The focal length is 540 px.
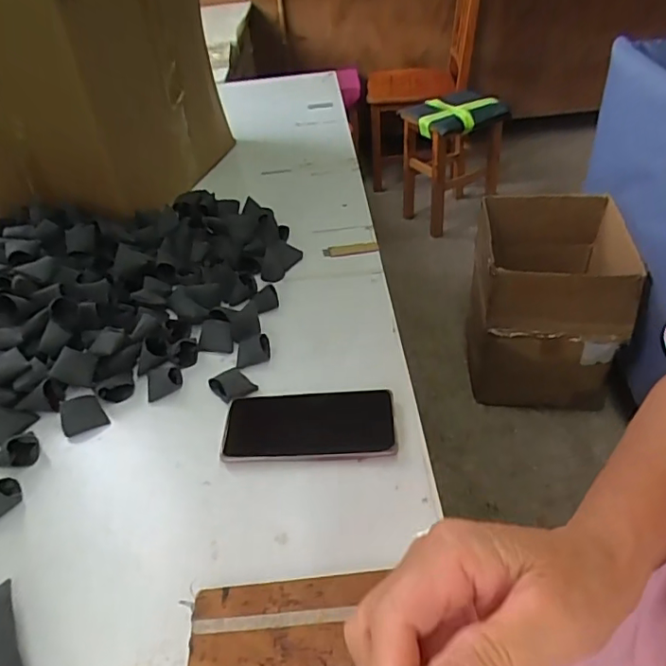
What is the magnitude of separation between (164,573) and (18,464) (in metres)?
0.19

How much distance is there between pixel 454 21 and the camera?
2362mm

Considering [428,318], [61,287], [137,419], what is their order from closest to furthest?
[137,419] → [61,287] → [428,318]

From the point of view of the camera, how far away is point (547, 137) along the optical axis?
257.3 centimetres

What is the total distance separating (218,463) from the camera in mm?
497

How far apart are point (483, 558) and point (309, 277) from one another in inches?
21.54

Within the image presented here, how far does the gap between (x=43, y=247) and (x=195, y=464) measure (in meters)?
0.40

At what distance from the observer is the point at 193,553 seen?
437 millimetres

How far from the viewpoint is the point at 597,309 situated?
4.125 feet

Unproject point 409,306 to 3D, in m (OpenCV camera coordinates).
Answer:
(0.261, -0.092, 1.841)

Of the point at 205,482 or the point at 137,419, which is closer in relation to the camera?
the point at 205,482

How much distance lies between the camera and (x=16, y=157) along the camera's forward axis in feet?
2.56

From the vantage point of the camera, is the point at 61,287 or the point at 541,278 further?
the point at 541,278

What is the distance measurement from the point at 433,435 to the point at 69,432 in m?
1.10

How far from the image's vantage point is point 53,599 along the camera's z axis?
40.8cm

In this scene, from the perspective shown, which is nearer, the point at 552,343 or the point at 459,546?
the point at 459,546

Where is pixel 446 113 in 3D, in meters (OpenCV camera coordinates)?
(0.396, -0.771, 1.884)

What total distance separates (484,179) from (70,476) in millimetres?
2285

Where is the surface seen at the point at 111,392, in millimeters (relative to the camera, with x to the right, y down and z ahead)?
(-232, 62, 561)

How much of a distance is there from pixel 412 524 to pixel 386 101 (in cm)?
207.9

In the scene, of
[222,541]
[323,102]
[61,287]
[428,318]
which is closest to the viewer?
[222,541]

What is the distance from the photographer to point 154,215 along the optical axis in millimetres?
787

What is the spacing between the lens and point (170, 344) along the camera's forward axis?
0.61 m
